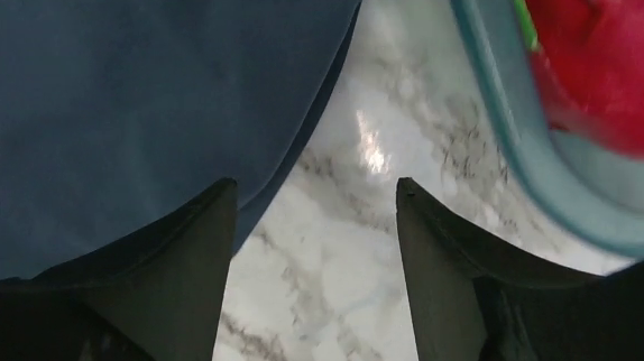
To tap the red fruit at (610, 63) on the edge farthest from the gripper, which edge should the gripper aim for, right or left as seen by the camera?

Right.

Turning the camera which way, right or left, would succeed in moving the red fruit at (610, 63) toward the centre of the frame?

Right.

